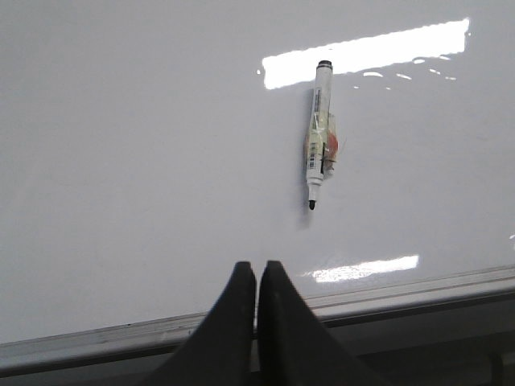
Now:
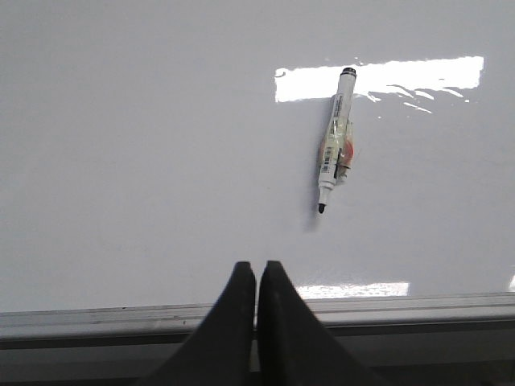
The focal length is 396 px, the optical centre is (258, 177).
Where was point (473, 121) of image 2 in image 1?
[455, 99]
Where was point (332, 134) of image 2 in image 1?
[315, 130]
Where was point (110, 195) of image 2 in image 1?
[102, 215]
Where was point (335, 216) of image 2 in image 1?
[327, 210]
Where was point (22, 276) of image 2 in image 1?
[25, 304]
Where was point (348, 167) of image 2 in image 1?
[333, 161]
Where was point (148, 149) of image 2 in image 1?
[134, 165]
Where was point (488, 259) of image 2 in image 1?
[481, 235]
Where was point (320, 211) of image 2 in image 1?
[311, 208]
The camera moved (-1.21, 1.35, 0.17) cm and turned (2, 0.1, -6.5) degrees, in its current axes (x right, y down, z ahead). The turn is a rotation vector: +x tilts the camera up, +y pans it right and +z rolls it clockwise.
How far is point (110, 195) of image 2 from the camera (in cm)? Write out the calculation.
Same point in image 1: (102, 215)
Lens distortion: small
Corrected for the turn = (102, 215) rotated by (-2, -0.1, 6.5) degrees = (97, 211)
Disparity in y = 211 - 195 = 16 px
Pixels from centre = 211 - 177 = 34 px
Depth = (focal length * move down - pixels from centre * move ahead) / disparity = (396 * 1.35 - 34 * 0.17) / 16 = (534.6 - 5.78) / 16 = 528.82 / 16 = 33.1 cm
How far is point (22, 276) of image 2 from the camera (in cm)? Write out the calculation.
Same point in image 1: (25, 304)
Lens distortion: small
Corrected for the turn = (25, 304) rotated by (-2, -0.1, 6.5) degrees = (8, 292)
Disparity in y = 292 - 276 = 16 px
Pixels from centre = 292 - 177 = 115 px
Depth = (focal length * move down - pixels from centre * move ahead) / disparity = (396 * 1.35 - 115 * 0.17) / 16 = (534.6 - 19.55) / 16 = 515.05 / 16 = 32.2 cm
